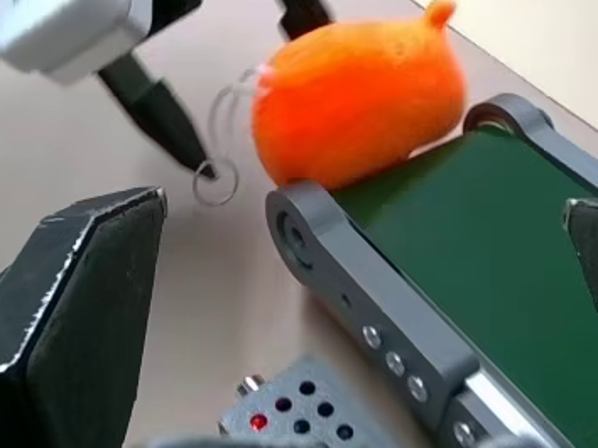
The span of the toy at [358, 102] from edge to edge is 5.8 cm.
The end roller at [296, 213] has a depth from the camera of 23.5 cm.
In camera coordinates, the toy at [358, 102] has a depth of 24.4 cm.
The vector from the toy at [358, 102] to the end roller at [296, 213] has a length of 4.7 cm.
